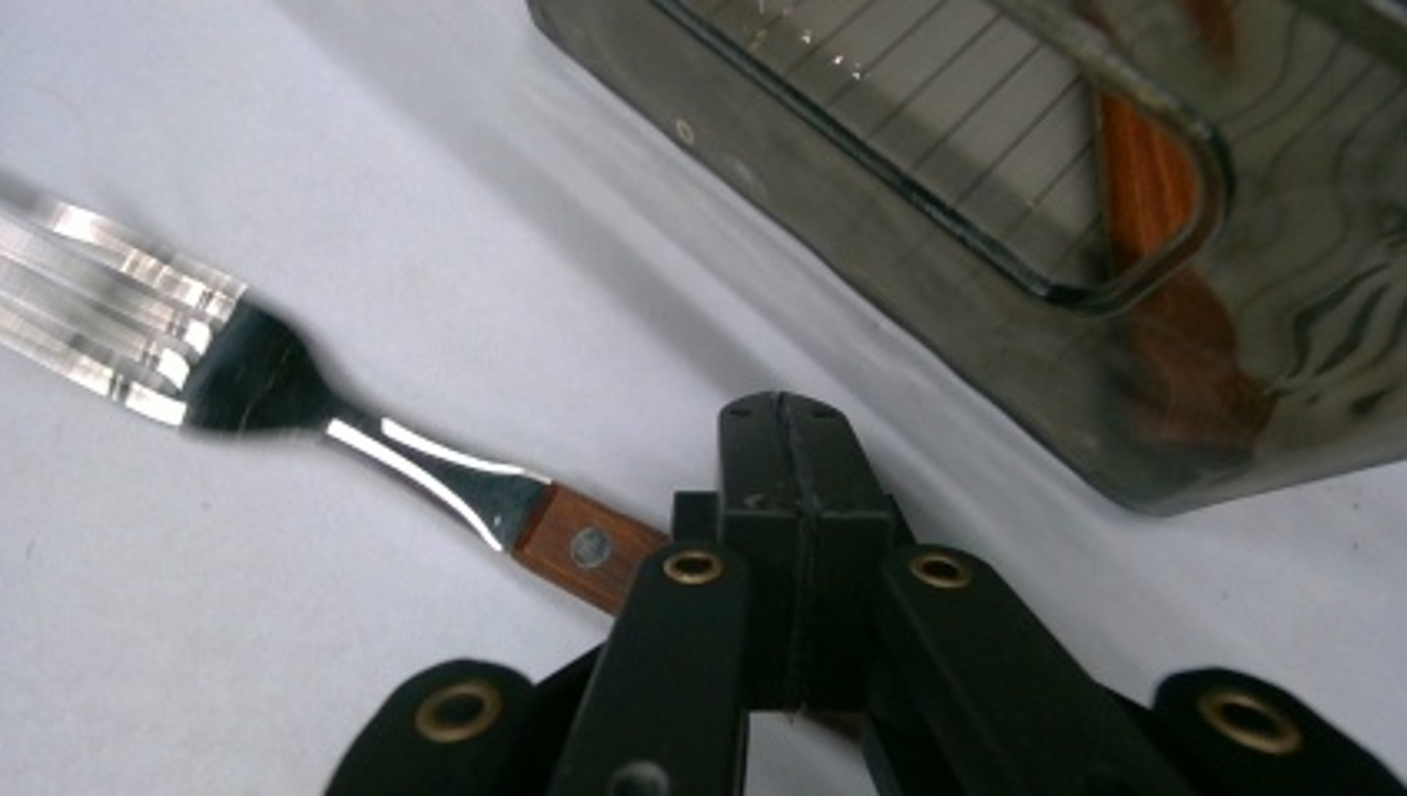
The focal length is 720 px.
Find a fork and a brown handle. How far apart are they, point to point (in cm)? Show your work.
Fork: at (144, 323), depth: about 12.2 cm
Brown handle: at (582, 545), depth: about 10.3 cm
Gap across the image: about 8.5 cm
Depth gap = 12.2 - 10.3 = 1.9 cm
Straight-line distance = sqrt(gap across the image^2 + depth gap^2) = sqrt(8.5^2 + 1.9^2) = 8.7 cm
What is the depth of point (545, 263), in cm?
12.7
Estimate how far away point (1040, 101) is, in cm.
13.8
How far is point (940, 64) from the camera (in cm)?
14.1
